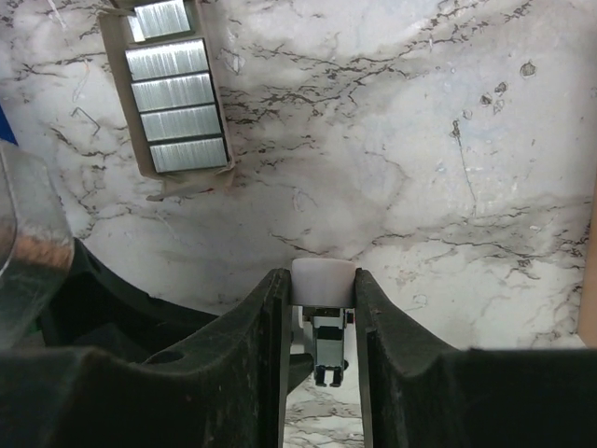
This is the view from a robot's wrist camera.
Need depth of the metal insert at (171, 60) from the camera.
The camera is 16 cm from the metal insert at (171, 60).

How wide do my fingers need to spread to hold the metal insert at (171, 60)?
Roughly 1 cm.

